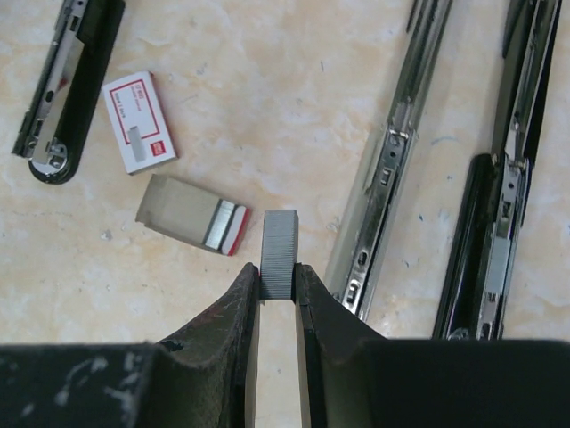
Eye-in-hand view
If I'm looking through this camera, how far away is the spot at pixel (348, 251)? About 11 in.
How far is the spot at pixel (220, 244) from me, looking through this camera? About 11 in.
How far away from the viewer does the spot at pixel (472, 233) sit? About 10 in.
Depth of the spot at pixel (426, 317) from the viewer? About 11 in.
Is the spot at pixel (128, 272) less than 6 in from the camera? Reply YES or NO. NO.
What's the depth to the spot at pixel (541, 127)? About 11 in.
Find the distance between the spot at pixel (106, 109) and the camera. About 12 in.
